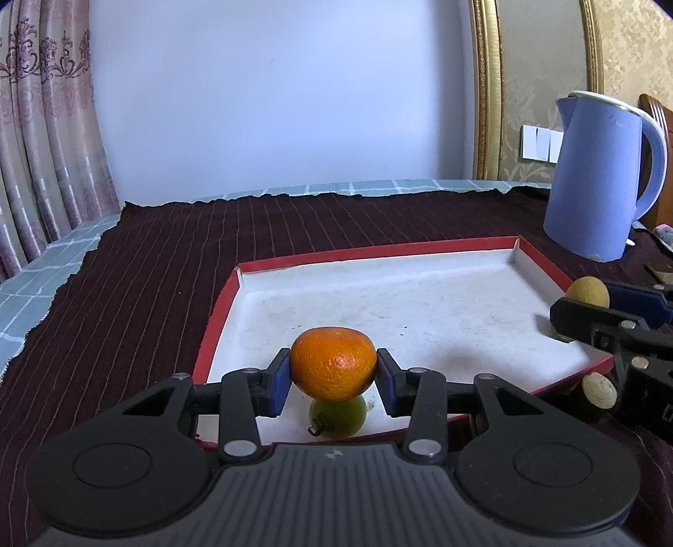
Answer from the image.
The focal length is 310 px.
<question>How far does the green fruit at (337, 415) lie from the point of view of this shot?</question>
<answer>16.4 cm</answer>
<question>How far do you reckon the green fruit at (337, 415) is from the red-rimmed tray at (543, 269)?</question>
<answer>26.1 cm</answer>
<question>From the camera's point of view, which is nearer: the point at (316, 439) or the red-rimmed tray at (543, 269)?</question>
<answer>the point at (316, 439)</answer>
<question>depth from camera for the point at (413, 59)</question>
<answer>66.8 cm</answer>
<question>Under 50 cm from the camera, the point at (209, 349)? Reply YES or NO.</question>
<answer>YES</answer>
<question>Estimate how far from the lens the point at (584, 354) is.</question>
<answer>20.4 cm</answer>
